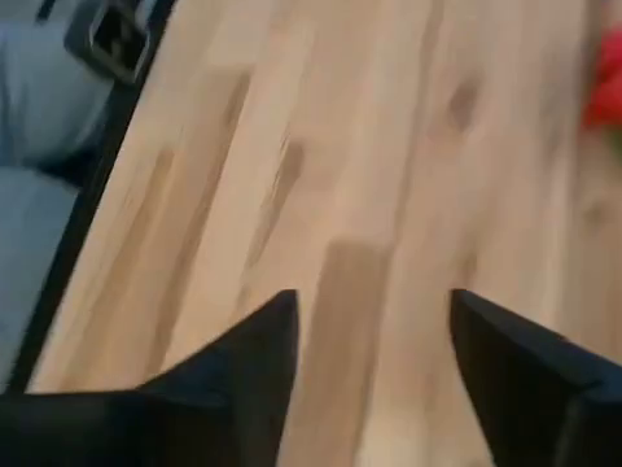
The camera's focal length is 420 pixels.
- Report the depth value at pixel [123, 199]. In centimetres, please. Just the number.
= 31.8
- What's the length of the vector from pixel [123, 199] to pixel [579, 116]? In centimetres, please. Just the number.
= 30.7
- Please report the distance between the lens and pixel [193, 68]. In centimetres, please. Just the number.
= 33.2
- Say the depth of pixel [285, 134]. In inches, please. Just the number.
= 11.4
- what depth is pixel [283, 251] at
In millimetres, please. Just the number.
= 267
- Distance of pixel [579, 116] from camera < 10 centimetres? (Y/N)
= N
